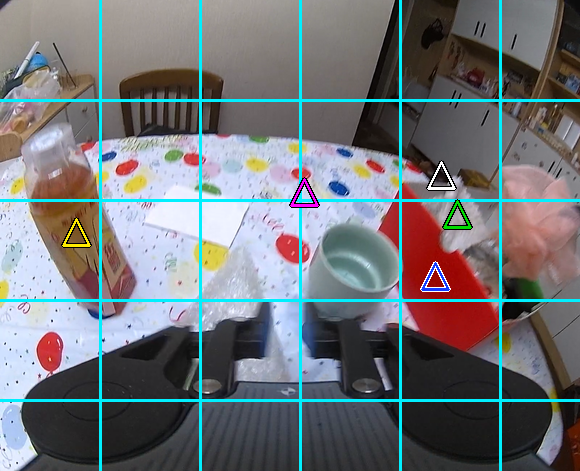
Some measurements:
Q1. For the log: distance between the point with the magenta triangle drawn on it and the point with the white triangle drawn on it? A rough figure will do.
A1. 223 centimetres.

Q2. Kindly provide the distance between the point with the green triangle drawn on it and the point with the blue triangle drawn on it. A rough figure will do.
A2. 11 centimetres.

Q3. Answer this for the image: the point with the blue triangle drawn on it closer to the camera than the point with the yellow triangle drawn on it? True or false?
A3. False.

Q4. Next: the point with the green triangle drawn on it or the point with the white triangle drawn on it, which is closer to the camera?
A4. The point with the green triangle drawn on it.

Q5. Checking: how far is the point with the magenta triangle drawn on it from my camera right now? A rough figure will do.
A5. 42 centimetres.

